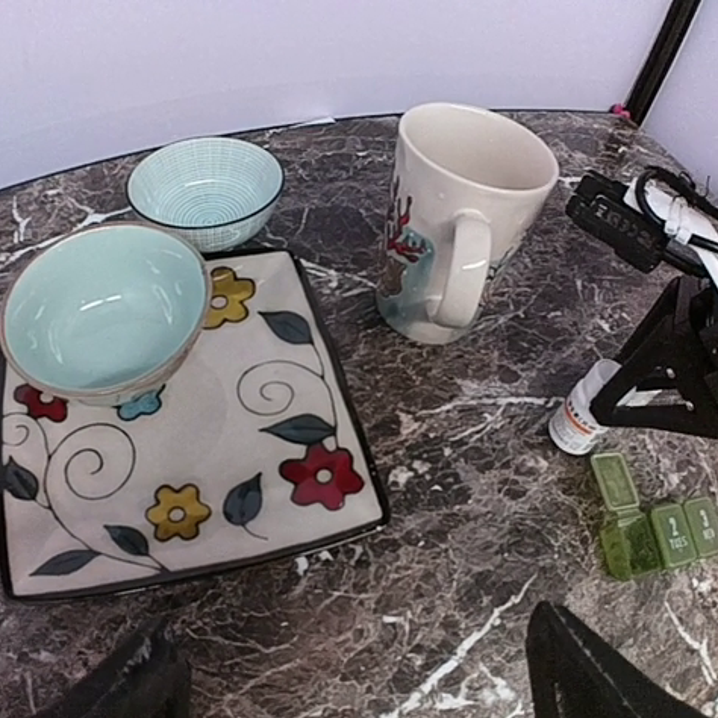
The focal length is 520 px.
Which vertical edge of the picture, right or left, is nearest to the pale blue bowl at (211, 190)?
left
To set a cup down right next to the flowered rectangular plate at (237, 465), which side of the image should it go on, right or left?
left
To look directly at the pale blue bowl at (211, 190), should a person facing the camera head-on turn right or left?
right
